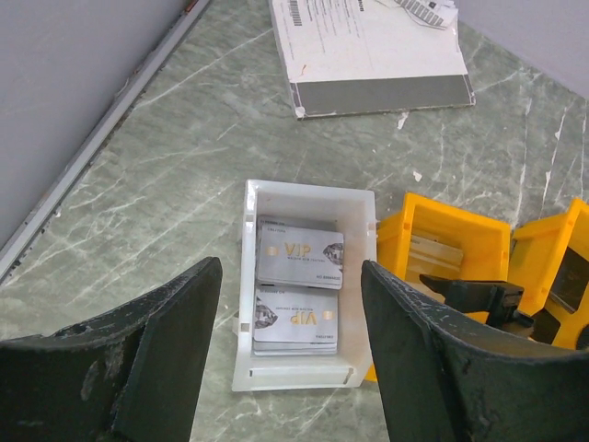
> For this image, determine the depth of pixel [193, 62]. [centimeters]
41 cm
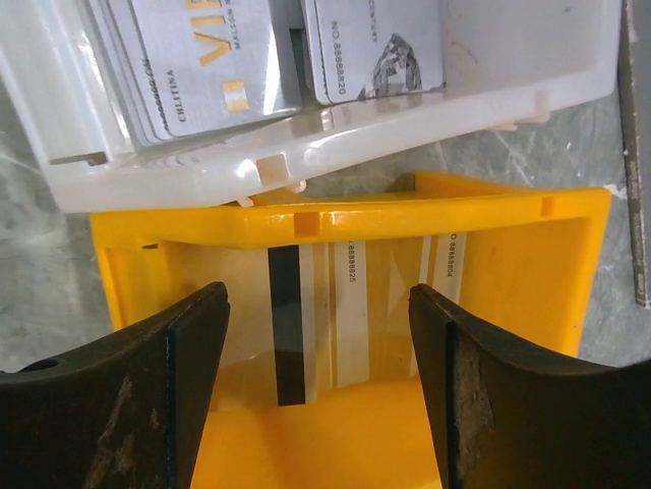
> For this image, determine the depth of pixel [130, 424]. [centimeters]
8 cm
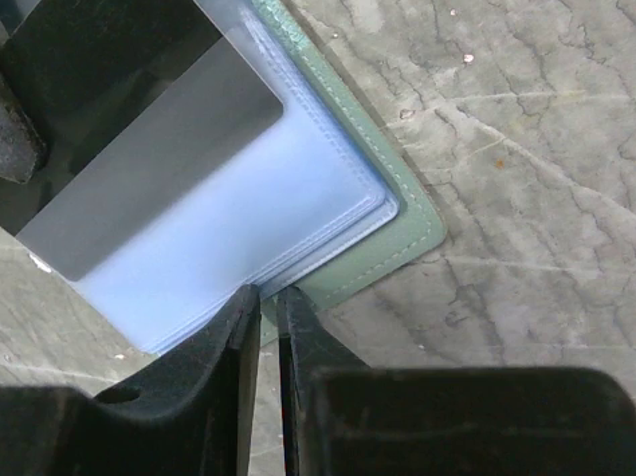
> For this image, determine the depth of pixel [153, 74]. [centimeters]
13 cm
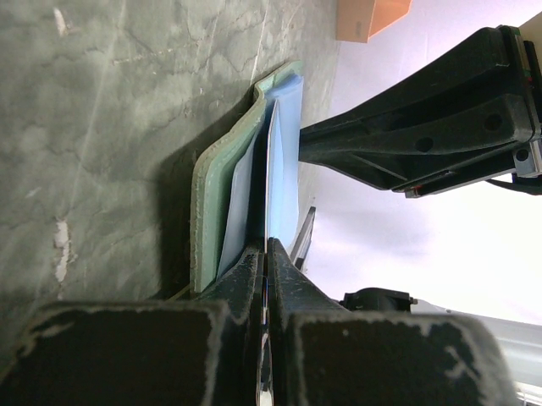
> For this image, determine the depth of pixel [506, 309]. [centimeters]
65 cm
